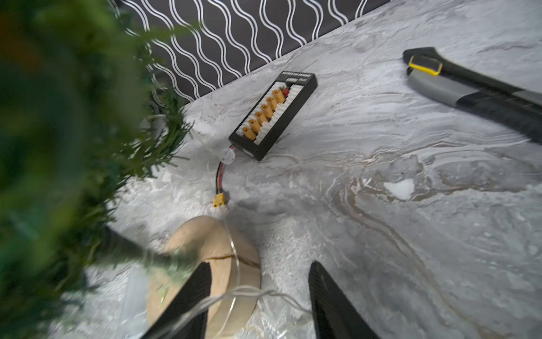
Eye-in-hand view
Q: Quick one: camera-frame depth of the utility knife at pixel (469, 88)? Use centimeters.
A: 16.2
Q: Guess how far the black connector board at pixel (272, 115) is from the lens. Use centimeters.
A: 27.6
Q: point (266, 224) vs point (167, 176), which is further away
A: point (167, 176)
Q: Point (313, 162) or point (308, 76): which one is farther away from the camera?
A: point (308, 76)
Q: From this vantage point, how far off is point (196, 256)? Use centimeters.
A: 16.6
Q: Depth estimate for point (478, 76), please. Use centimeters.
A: 16.6
